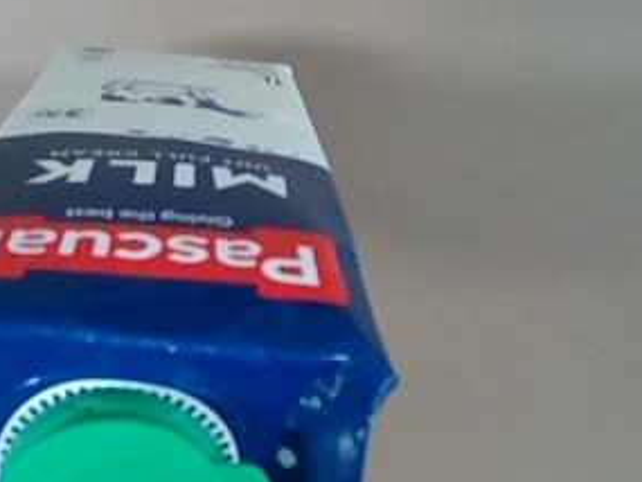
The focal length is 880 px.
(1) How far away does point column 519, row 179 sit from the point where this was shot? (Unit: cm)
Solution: Roughly 40.1 centimetres
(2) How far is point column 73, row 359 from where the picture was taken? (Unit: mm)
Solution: Roughly 103 millimetres
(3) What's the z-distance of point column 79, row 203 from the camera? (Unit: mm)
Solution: Roughly 142 millimetres
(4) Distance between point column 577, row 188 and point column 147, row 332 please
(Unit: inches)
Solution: Roughly 12.9 inches
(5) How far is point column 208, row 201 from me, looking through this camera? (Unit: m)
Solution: Roughly 0.153 metres
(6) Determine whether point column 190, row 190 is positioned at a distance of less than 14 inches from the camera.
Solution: Yes
